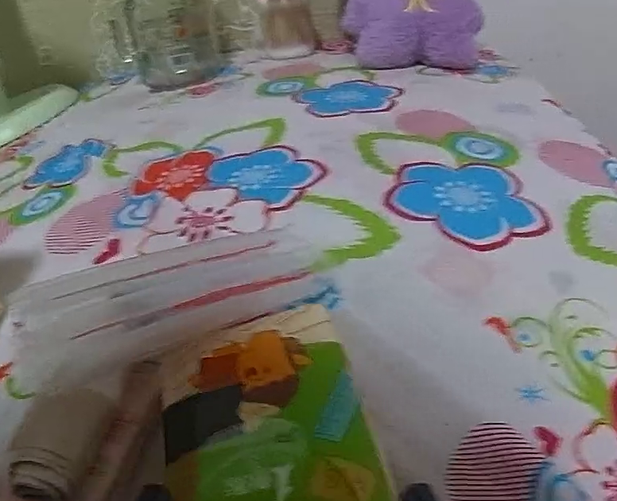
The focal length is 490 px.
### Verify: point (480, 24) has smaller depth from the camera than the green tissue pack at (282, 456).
No.

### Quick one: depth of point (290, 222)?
Roughly 23.0 cm.

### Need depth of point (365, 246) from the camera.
Roughly 20.9 cm.

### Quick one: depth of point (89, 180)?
Roughly 31.3 cm.

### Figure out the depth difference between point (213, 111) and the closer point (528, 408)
Roughly 24.8 cm.

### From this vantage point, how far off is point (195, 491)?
Roughly 9.9 cm.

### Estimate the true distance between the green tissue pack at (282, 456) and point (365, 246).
Roughly 11.9 cm.

